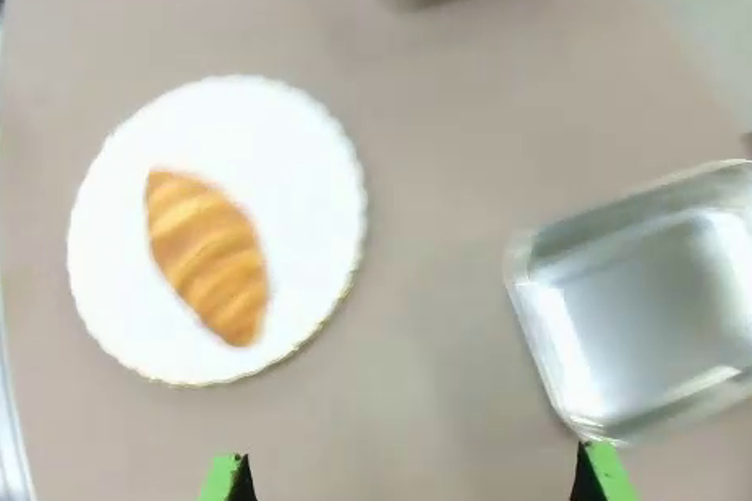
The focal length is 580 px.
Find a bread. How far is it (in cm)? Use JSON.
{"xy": [206, 255], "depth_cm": 34.5}
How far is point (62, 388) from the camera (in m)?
0.39
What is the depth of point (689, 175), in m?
0.31
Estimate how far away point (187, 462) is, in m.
0.36
